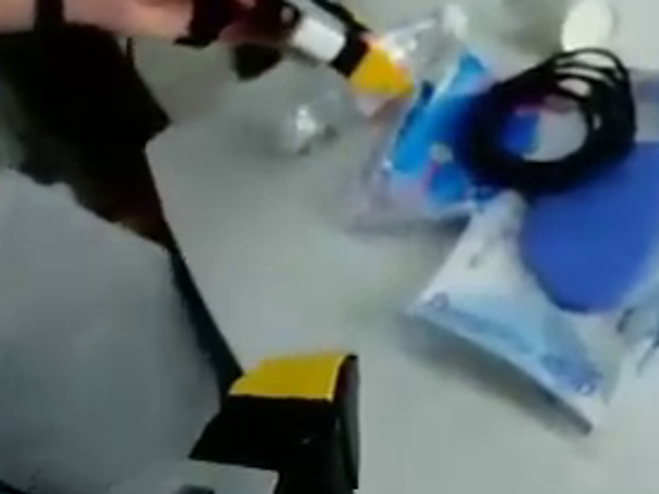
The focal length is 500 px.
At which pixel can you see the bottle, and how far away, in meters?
[311,110], 0.437 meters

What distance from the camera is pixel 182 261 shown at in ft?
1.37

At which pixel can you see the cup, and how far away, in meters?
(555, 3), 0.293 meters

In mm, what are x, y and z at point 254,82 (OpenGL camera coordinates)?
(-90, 174, -541)

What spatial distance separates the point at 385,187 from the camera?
280 mm

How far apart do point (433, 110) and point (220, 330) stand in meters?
0.20

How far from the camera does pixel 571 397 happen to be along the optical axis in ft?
0.58

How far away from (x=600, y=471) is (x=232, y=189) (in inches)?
13.41

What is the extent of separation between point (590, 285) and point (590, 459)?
0.08 m

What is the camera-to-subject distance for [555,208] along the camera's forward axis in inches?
9.52

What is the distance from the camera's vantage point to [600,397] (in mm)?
175

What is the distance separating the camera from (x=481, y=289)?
239mm

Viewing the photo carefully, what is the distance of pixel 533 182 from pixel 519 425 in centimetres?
12.7

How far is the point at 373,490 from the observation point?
21.8 centimetres

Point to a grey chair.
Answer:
(37,337)

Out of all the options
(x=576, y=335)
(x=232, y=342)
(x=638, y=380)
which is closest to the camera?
(x=638, y=380)

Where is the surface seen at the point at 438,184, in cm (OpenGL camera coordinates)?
(6.1, 3.5, -27.9)

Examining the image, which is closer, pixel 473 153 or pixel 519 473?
pixel 519 473

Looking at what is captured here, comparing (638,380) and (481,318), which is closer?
(638,380)

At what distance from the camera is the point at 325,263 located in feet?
1.04
